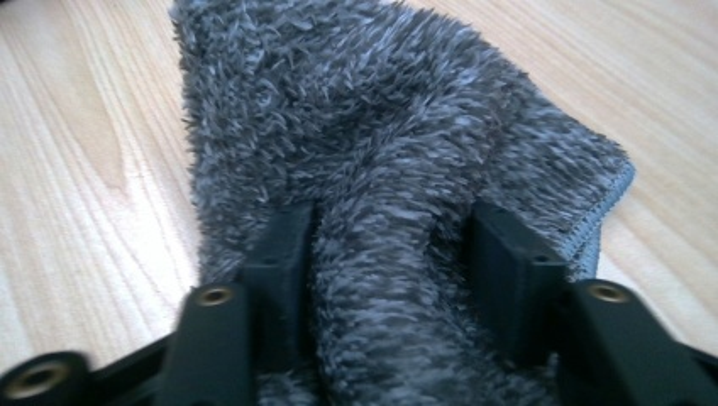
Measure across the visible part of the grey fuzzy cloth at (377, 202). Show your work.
Actual size ~ 11.6 cm
Edges: (195, 201), (614, 204)
Size in pixels = sqrt((614 - 195)**2 + (204 - 201)**2) = 419 px
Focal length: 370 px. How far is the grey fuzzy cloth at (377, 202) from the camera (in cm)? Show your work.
Distance = focal length * actual size / size in pixels = 370 * 11.6 / 419 = 10.2 cm
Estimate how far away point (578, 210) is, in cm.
10.0
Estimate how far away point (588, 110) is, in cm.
14.2
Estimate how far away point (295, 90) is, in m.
0.096
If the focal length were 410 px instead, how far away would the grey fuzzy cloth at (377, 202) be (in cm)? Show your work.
Distance = focal length * actual size / size in pixels = 410 * 11.6 / 419 = 11.4 cm
